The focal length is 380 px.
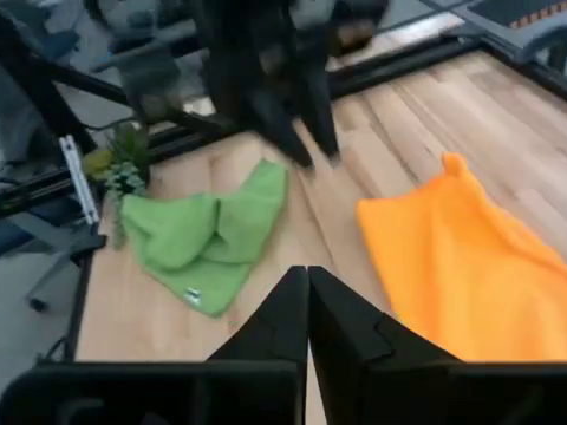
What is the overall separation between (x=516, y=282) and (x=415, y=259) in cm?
9.9

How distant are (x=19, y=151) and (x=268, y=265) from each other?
95.1 centimetres

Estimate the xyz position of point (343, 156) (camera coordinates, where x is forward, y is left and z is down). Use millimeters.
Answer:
(590, -91, -86)

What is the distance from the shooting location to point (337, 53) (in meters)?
0.285

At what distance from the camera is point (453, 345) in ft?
1.131

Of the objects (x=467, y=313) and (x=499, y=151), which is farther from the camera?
(x=499, y=151)

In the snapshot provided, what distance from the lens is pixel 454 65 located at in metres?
0.684

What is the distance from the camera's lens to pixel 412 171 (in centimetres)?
53.2

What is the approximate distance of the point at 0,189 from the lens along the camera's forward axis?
725mm

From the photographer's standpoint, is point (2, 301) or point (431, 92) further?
point (2, 301)

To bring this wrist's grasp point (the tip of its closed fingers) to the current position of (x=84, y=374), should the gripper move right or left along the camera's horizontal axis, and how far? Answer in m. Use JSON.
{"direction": "left", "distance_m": 0.026}

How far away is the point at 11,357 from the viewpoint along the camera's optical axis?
5.016 ft

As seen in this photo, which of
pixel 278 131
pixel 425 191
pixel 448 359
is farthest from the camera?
pixel 425 191

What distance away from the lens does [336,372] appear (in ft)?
0.249

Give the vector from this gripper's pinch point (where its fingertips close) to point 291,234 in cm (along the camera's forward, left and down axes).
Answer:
(40.0, -0.2, 1.0)

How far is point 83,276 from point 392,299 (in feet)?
1.419

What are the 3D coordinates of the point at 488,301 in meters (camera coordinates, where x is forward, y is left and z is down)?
(0.377, -0.201, 0.088)

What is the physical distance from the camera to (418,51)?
71.2cm

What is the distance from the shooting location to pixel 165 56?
0.226 meters

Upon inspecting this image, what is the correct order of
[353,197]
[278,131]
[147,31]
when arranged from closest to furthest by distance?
[278,131] → [353,197] → [147,31]

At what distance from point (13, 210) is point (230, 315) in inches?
21.54

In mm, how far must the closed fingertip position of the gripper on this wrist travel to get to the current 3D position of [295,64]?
177

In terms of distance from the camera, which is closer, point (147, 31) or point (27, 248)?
point (147, 31)

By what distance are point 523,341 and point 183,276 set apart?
0.376 m

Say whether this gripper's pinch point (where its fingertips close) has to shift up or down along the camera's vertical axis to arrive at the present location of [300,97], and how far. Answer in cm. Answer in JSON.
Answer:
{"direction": "up", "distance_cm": 9.6}

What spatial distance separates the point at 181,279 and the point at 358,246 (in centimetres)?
22.9

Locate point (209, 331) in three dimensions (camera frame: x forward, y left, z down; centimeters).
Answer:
(43.9, 8.5, 13.7)
